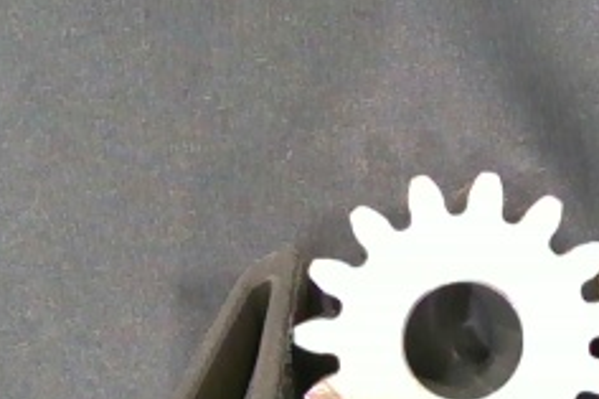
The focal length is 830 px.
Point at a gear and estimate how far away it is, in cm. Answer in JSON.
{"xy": [463, 329], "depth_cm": 11.8}
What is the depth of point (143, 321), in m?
0.119
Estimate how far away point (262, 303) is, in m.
0.109
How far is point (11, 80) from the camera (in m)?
0.117
